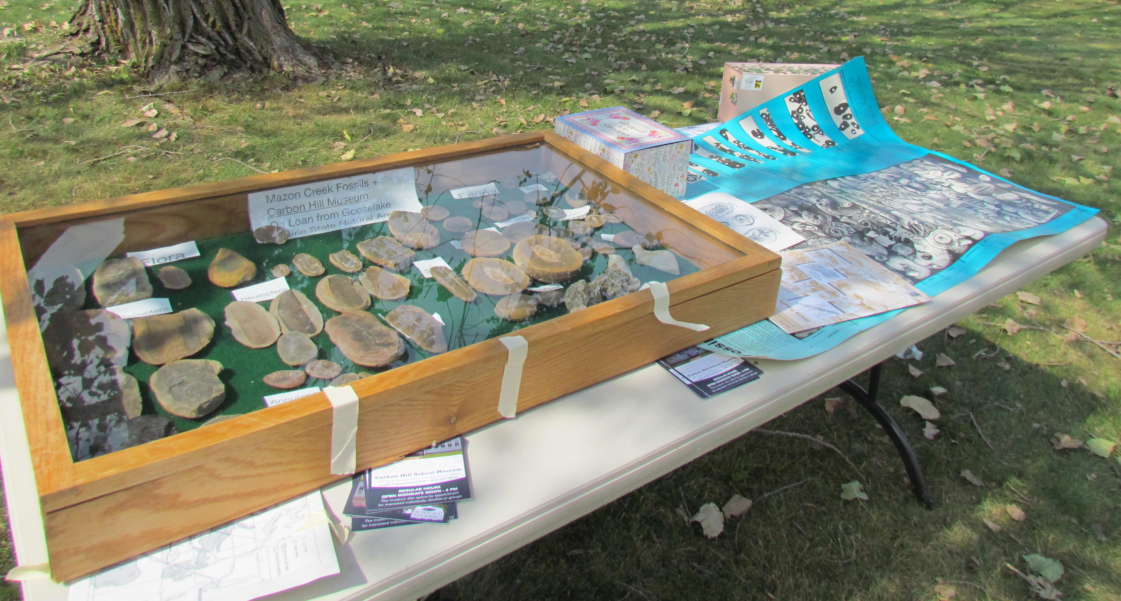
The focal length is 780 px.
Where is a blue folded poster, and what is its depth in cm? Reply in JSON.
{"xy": [863, 195], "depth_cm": 119.0}
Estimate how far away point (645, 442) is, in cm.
70.1
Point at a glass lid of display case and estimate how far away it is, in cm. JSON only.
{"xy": [328, 284], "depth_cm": 81.6}
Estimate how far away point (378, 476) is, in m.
0.656
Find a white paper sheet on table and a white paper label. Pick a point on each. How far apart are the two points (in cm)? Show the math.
White paper sheet on table: at (836, 287), depth ≈ 93.7 cm
White paper label: at (336, 203), depth ≈ 91.6 cm
Difference across the image ≈ 59.9 cm
Depth difference = 93.7 − 91.6 = 2.1 cm
Total distance = √(difference across the image² + depth difference²) = √(59.9² + 2.1²) = 59.9 cm
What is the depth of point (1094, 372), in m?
1.422
